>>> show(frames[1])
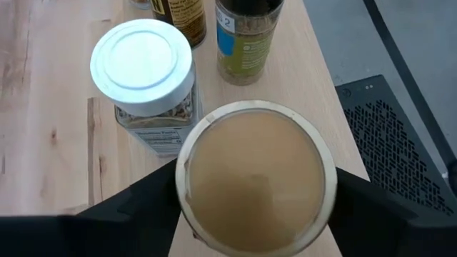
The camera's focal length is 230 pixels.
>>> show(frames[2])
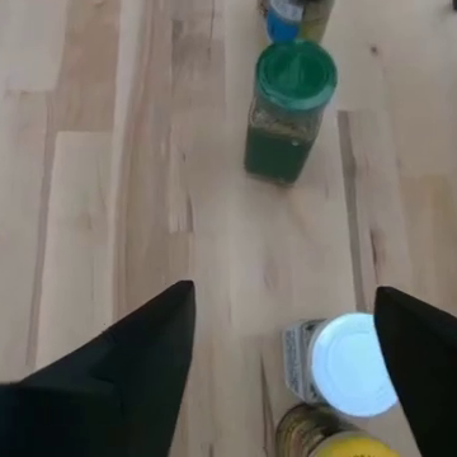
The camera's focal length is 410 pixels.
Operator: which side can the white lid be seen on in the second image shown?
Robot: Right
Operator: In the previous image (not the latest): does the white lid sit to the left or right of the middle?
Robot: Left
